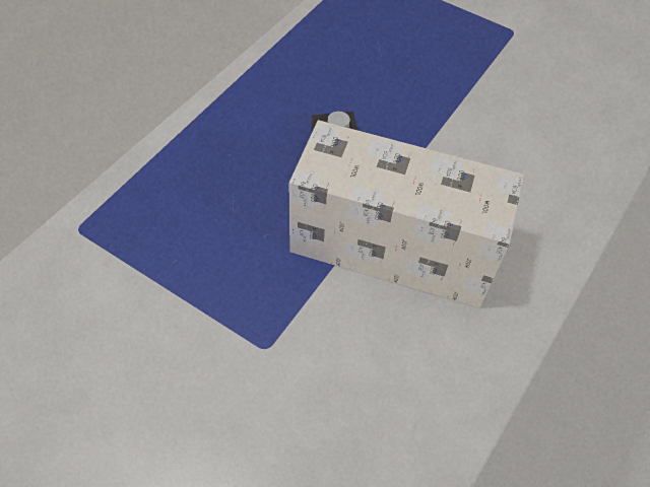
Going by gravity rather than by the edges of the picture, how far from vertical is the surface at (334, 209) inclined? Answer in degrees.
0
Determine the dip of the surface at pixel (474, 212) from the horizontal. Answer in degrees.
0
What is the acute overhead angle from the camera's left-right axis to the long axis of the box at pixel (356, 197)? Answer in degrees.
18
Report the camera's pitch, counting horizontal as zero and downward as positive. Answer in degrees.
56
